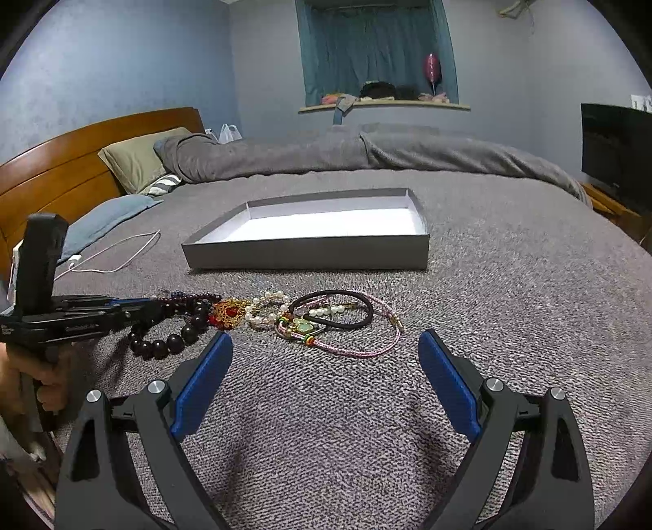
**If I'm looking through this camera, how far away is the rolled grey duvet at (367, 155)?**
750 millimeters.

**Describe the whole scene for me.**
This is a bedroom seen from low over a bed with a textured grey cover, with a wooden headboard and pillows on the left and a dark screen on the right. A shallow box and a small pile of jewellery lie on the bed between the gripper's jaws and the far side. Behind, a teal curtain hangs above a ledge with assorted things on it, including a dark red balloon.

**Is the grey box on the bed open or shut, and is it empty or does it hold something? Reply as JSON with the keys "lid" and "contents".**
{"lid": "open", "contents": "empty"}

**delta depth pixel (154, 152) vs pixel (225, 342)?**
960 millimeters.

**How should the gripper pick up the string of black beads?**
Pinch a few beads gently and lift slowly, so it doesn't snag the others.

